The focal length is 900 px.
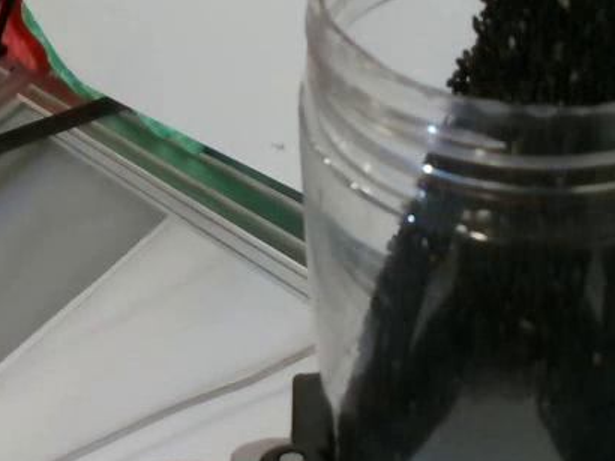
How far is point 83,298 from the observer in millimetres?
892

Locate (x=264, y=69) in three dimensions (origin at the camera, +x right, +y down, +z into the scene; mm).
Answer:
(-24, -88, 502)

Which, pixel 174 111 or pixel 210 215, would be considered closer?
pixel 174 111

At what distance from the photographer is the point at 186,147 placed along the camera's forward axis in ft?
2.888

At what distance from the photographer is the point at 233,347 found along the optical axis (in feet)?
2.578

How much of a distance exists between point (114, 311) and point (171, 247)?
0.281ft

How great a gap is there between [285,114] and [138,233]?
1.443 ft

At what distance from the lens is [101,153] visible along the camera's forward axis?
0.966m

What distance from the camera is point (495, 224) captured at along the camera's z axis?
0.124m

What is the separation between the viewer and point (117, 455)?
75.1cm

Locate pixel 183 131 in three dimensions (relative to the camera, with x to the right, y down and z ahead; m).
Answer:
(-0.092, -0.073, 0.672)

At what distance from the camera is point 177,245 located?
2.934ft

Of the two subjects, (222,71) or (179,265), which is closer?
(222,71)

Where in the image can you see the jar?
(510,263)

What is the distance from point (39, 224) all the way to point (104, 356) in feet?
0.759

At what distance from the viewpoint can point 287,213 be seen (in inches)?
30.40

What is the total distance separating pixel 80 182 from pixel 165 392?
1.106 ft

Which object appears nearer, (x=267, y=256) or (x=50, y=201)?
(x=267, y=256)
